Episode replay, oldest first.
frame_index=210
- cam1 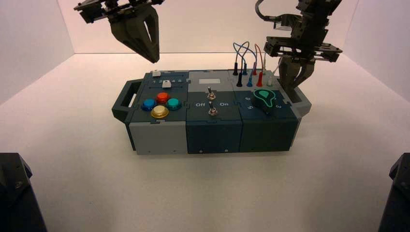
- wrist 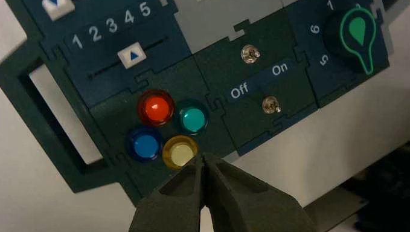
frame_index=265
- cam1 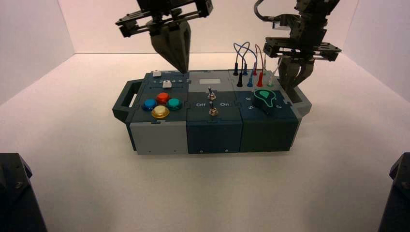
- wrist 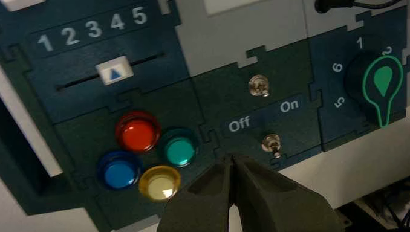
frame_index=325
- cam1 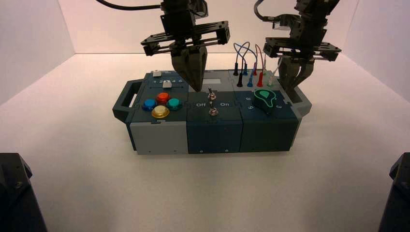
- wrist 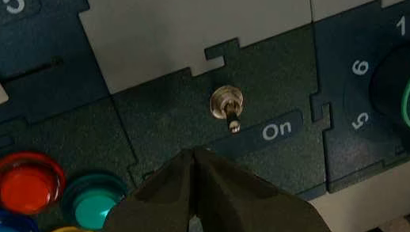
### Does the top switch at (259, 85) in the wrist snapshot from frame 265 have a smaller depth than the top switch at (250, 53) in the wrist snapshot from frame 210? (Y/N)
Y.

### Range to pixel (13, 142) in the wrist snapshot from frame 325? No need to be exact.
14 cm.

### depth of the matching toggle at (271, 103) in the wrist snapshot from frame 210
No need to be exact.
26 cm.

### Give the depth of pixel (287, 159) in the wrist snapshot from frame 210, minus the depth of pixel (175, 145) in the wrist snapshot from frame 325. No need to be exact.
21 cm.

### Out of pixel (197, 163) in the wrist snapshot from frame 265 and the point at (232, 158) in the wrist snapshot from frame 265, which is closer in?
The point at (232, 158) in the wrist snapshot from frame 265.

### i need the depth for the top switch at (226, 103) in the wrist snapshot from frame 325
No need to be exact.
16 cm.

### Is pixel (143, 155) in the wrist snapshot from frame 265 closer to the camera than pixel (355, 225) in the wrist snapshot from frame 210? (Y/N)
Y.

